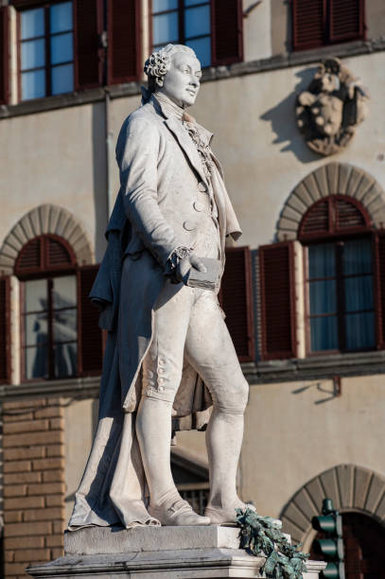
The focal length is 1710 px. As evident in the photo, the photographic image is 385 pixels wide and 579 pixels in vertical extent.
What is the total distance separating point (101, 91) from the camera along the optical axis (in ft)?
78.7

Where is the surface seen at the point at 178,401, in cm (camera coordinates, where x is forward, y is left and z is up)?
(895, 7, -58)

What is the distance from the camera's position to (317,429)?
71.2 ft

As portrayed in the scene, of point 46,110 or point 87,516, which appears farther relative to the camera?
point 46,110

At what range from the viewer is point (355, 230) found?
21812mm

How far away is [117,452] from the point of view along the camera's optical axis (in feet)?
28.7

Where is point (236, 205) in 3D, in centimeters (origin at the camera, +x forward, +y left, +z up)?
(2262, -57, 110)

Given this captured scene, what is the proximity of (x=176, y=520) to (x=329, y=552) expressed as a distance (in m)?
3.14

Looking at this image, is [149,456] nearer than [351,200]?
Yes

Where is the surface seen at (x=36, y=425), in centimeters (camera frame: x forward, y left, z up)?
(2380, 217, -188)

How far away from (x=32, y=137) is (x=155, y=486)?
16433 millimetres

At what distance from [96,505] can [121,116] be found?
15.4 meters

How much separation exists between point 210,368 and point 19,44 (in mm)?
16744

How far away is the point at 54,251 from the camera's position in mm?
24234

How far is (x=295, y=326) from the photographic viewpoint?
21938mm

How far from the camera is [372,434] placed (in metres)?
21.3

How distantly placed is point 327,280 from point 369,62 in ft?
9.33

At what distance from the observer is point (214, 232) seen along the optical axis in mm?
9031

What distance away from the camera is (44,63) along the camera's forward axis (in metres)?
24.6

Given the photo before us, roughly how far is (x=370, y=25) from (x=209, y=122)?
2520mm
